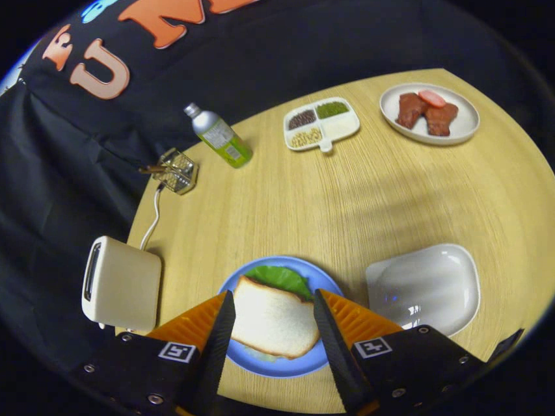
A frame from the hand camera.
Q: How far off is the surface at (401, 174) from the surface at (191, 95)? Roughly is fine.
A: 676 mm
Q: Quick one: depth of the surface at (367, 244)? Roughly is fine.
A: 264 mm
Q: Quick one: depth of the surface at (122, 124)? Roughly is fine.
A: 727 mm
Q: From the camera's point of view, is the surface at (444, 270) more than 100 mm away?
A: yes
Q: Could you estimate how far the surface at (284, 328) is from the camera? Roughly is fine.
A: 224 mm
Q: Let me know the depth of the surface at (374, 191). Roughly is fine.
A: 295 mm
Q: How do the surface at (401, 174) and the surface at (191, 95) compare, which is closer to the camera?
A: the surface at (401, 174)
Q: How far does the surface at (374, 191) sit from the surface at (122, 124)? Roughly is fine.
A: 1051 mm
